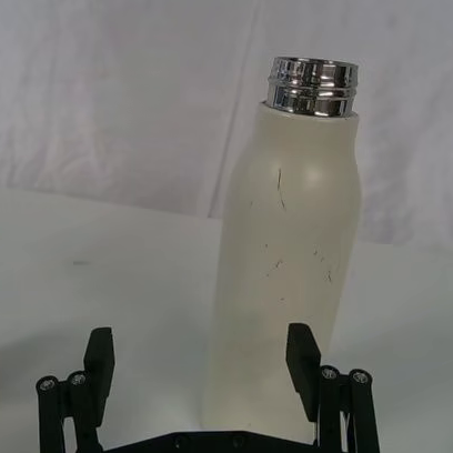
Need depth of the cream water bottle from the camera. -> 200 mm
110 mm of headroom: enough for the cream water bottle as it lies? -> nope
